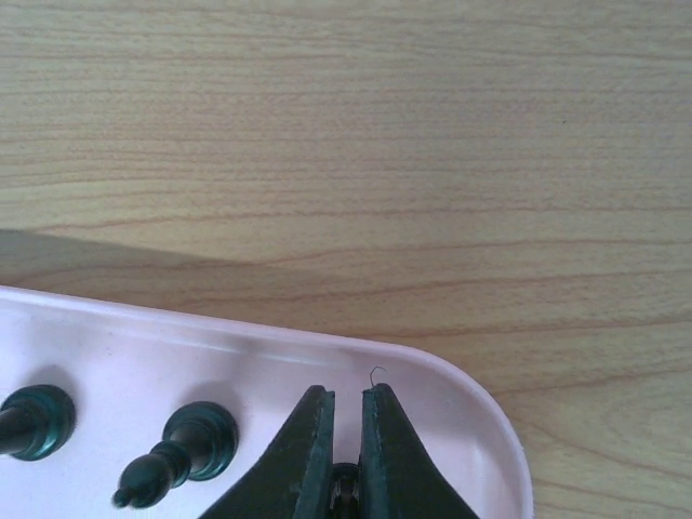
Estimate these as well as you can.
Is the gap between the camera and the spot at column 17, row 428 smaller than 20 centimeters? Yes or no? Yes.
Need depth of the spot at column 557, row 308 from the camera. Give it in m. Around 0.108 meters.
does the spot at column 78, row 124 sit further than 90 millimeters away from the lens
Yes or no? Yes.
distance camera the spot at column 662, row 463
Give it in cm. Depth: 10.3 centimeters.
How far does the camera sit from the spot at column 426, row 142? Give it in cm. Estimated at 11.5 centimeters.
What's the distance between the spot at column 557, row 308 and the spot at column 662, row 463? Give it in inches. Close to 1.7 inches.
